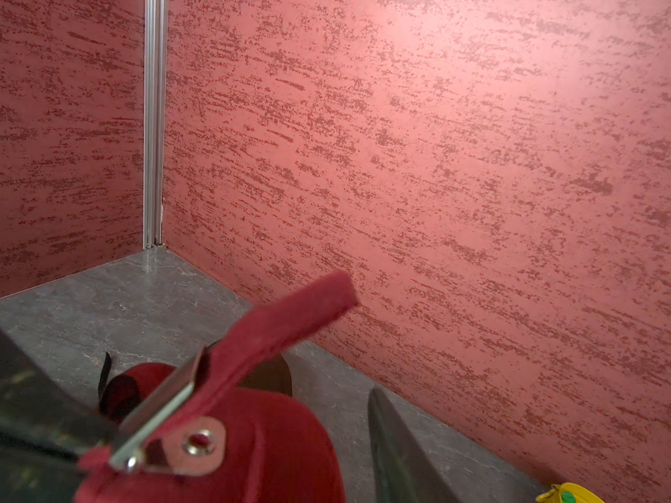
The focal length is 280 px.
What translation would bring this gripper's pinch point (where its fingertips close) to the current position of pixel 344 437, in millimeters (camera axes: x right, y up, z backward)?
(21, -247, -396)

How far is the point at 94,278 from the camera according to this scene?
0.591 metres

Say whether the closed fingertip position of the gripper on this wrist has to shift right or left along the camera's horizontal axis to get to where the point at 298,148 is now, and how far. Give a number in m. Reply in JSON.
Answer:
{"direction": "left", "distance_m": 0.066}

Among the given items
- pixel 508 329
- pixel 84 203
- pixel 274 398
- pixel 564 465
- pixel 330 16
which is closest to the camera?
pixel 274 398

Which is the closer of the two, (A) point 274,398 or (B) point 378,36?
(A) point 274,398

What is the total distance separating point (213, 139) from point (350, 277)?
424mm

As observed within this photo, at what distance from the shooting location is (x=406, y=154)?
0.468m

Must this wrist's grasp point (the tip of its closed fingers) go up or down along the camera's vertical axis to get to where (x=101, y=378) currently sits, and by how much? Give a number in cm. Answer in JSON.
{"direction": "down", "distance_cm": 14.1}

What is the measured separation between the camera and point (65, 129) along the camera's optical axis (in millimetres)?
513

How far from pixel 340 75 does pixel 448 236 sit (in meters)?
0.307

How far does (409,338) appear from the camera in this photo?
0.563 meters

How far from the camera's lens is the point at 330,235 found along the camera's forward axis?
56.7 centimetres

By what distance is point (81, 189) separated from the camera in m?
0.583

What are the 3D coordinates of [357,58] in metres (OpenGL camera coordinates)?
(0.034, 0.290, -0.453)

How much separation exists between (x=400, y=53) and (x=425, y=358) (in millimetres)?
491

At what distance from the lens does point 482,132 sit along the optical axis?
0.422 m

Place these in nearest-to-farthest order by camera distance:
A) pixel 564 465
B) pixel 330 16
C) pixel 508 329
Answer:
pixel 330 16 < pixel 508 329 < pixel 564 465

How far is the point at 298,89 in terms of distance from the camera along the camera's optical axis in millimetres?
507

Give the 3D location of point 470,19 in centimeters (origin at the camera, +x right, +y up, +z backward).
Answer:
(17.7, 28.8, -38.9)

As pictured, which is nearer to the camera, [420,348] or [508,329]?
[508,329]

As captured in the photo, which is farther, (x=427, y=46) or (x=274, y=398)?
(x=427, y=46)

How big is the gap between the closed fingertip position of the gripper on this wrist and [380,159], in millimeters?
444

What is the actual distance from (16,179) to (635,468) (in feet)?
3.749

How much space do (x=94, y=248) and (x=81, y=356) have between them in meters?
0.330

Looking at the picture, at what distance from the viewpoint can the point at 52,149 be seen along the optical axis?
1.666 ft

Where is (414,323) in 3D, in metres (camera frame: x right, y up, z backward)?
(0.144, -0.125, -0.550)

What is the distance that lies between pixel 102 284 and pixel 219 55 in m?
0.526
